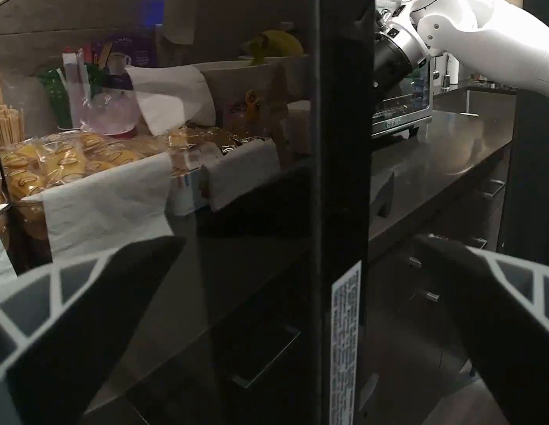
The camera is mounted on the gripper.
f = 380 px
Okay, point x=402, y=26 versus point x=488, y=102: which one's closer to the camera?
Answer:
Point x=402, y=26.
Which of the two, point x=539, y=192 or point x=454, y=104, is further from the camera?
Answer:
Point x=454, y=104.
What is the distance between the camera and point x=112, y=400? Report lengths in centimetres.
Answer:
31.6 cm.
